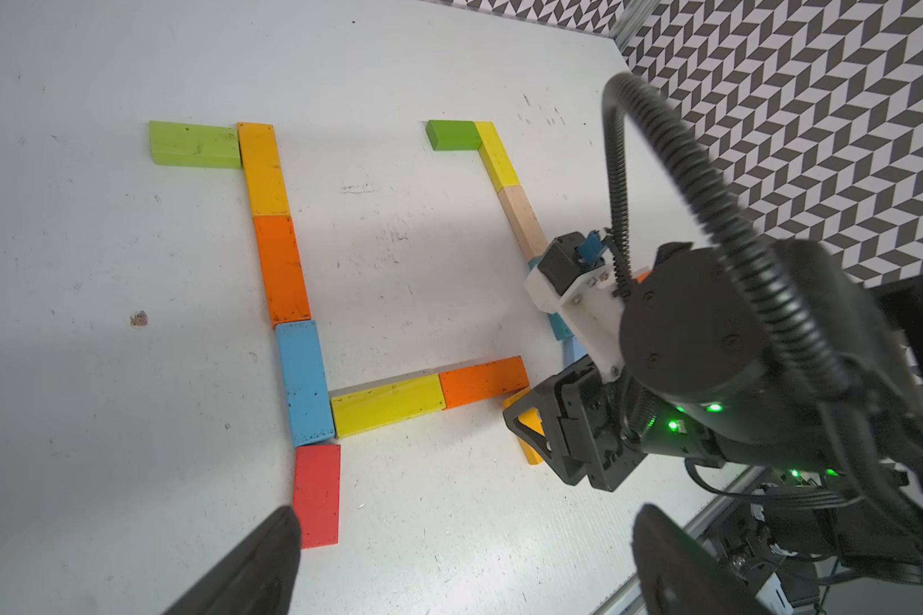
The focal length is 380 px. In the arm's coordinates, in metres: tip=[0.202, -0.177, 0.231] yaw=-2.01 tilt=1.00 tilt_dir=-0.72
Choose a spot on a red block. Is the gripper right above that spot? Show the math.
Red block: at (318, 494)
Spot straight below the gripper: (329, 508)
Gap right in the image: about -0.008 m
Gap up in the image: about 0.008 m
Image right, in the arm's axes = (cos(yaw), sin(yaw)) = (cos(-2.01), sin(-2.01)) = (-0.425, -0.905)
Image up, in the arm's axes = (-sin(yaw), cos(yaw)) = (0.905, -0.425)
Move = gap right * image right + gap up * image up = -0.008 * (-0.425, -0.905) + 0.008 * (0.905, -0.425) = (0.011, 0.004) m
Goal = tip + move = (0.202, -0.177) + (0.011, 0.004) = (0.213, -0.173) m
Length of the move = sqrt(0.011^2 + 0.004^2) = 0.012 m
Lined up (within 0.02 m)? 0.012 < 0.02, so yes
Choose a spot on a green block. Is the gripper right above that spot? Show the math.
Green block: at (195, 144)
Spot straight below the gripper: (329, 508)
Gap right in the image: about -0.145 m
Gap up in the image: about 0.252 m
Image right, in the arm's axes = (cos(yaw), sin(yaw)) = (cos(-2.01), sin(-2.01)) = (-0.425, -0.905)
Image up, in the arm's axes = (-sin(yaw), cos(yaw)) = (0.905, -0.425)
Move = gap right * image right + gap up * image up = -0.145 * (-0.425, -0.905) + 0.252 * (0.905, -0.425) = (0.290, 0.024) m
Goal = tip + move = (0.202, -0.177) + (0.290, 0.024) = (0.492, -0.153) m
Length of the move = sqrt(0.290^2 + 0.024^2) = 0.291 m
Lined up (within 0.02 m)? 0.291 >= 0.02, so no
